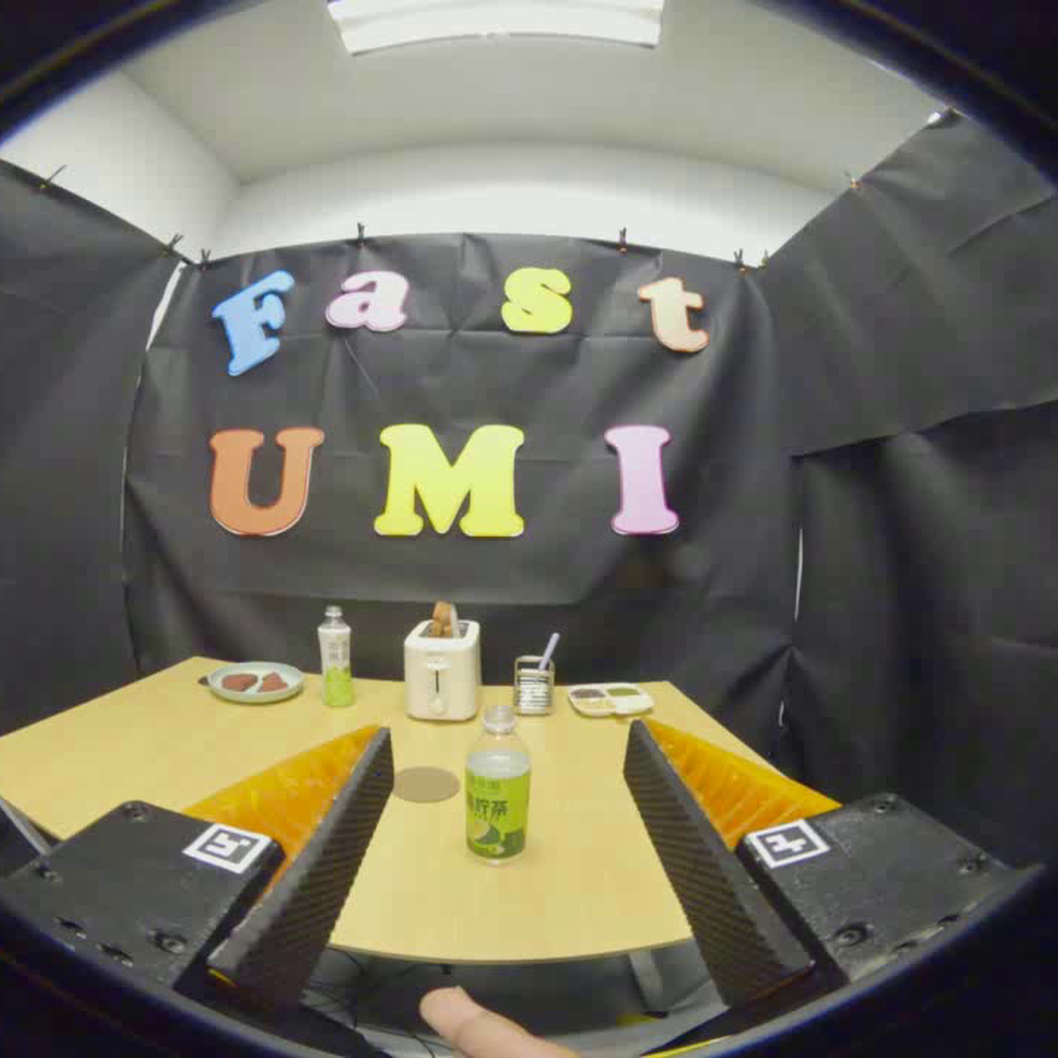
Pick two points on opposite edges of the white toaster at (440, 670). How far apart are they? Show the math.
Physical size ≈ 13.1 cm
Opposite edges: (404, 670), (479, 670)
Size in the image = 479 - 404 = 75 px
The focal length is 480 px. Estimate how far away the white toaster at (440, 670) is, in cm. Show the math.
Depth = focal length * physical size / size in the image = 480 * 13.1 / 75 = 83.8 cm
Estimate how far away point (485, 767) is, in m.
0.368
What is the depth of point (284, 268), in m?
1.109
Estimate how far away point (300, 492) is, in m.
1.066
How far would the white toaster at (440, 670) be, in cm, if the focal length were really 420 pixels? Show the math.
Depth = focal length * physical size / size in the image = 420 * 13.1 / 75 = 73.4 cm
